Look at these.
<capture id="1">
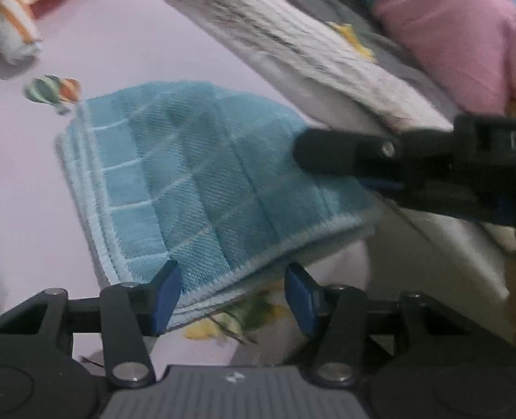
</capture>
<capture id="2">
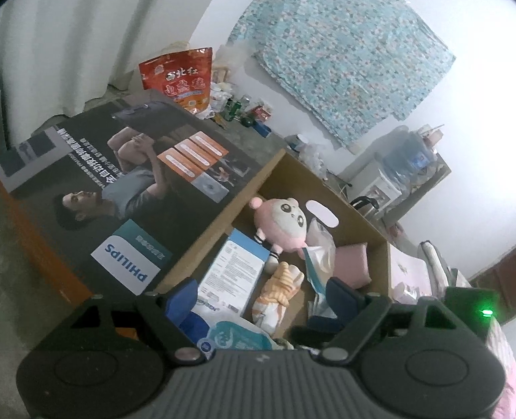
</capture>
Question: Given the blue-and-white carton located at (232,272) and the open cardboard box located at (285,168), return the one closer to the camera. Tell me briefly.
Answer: The blue-and-white carton.

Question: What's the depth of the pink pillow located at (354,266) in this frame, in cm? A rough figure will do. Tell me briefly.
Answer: 42 centimetres from the camera.

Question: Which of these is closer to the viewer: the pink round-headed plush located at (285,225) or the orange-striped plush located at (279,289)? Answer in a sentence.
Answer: The orange-striped plush is the nearer one.

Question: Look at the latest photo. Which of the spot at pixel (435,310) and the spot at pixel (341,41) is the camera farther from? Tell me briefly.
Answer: Farther: the spot at pixel (341,41)

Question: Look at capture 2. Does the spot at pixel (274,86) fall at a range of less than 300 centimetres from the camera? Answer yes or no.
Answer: Yes.

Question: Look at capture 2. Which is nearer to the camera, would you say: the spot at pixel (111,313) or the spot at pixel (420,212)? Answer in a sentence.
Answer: The spot at pixel (111,313) is closer to the camera.

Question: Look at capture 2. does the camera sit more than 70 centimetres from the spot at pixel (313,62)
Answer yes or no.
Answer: Yes.

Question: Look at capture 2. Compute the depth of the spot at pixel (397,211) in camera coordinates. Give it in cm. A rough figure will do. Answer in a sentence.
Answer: It's 182 centimetres away.

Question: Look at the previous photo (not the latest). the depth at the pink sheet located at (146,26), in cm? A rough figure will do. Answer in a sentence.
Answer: I'd say 27 centimetres.

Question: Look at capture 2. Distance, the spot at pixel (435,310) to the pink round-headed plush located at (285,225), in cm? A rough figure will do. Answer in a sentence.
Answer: I'd say 32 centimetres.

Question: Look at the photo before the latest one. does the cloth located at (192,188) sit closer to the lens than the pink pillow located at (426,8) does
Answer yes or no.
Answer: Yes.

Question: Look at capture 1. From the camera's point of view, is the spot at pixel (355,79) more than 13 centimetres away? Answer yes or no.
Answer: Yes.

